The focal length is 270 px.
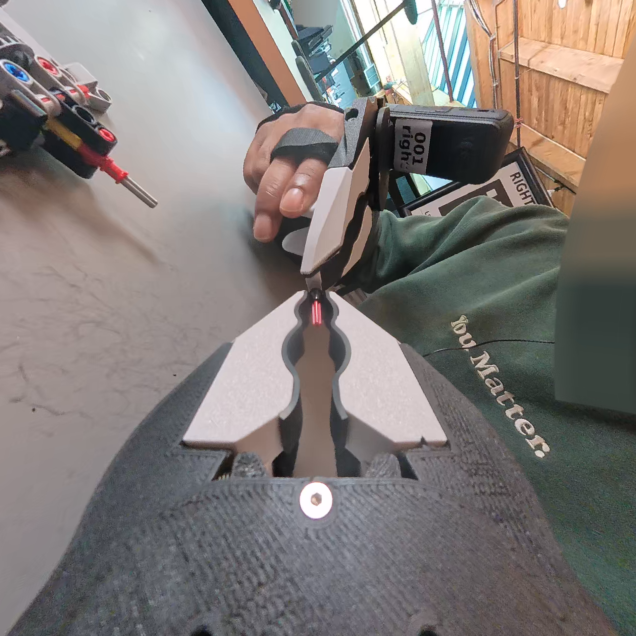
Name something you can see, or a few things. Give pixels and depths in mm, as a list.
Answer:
- grey axle (137, 187): 125 mm

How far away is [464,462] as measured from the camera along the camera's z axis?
0.060 m

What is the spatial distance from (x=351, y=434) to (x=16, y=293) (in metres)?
0.115

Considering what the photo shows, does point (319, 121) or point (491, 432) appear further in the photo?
point (319, 121)

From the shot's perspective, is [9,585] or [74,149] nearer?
[9,585]

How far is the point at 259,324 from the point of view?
105mm

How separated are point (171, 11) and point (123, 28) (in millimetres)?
154

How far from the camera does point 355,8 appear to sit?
3904mm

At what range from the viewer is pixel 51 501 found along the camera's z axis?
75 millimetres

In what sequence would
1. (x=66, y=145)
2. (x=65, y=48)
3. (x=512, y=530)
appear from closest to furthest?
(x=512, y=530) → (x=66, y=145) → (x=65, y=48)

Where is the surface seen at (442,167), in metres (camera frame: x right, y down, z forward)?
(0.098, -0.118, 0.210)

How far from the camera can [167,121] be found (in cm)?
20.1

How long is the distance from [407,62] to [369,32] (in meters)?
2.569

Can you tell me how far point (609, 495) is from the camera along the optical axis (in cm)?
17.0

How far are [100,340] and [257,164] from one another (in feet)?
0.485

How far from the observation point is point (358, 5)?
3939mm

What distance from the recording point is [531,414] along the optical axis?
21.0 centimetres

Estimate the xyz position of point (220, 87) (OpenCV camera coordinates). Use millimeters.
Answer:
(-120, -283, 328)
